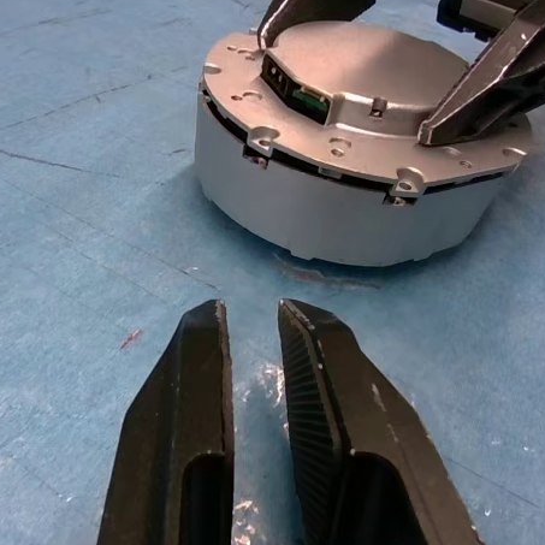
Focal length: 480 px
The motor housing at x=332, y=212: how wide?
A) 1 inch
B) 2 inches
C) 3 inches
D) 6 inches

C) 3 inches

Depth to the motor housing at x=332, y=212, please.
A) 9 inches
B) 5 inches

B) 5 inches

